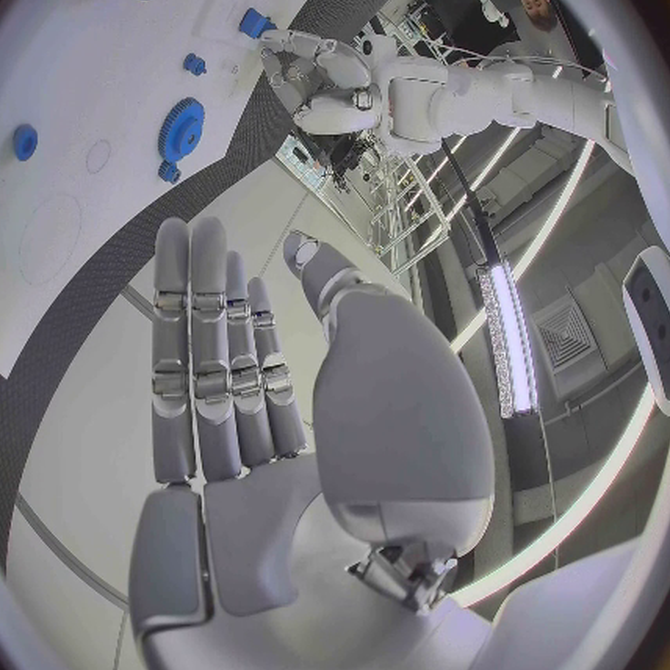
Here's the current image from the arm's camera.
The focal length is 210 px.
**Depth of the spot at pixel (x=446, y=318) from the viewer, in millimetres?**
2060

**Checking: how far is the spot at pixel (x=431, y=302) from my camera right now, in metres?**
2.26

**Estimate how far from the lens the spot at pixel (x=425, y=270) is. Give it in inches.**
96

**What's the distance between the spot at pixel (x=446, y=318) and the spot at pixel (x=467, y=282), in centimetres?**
41

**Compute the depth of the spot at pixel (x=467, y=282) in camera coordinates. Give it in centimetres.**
204

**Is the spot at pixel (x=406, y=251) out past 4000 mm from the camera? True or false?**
false

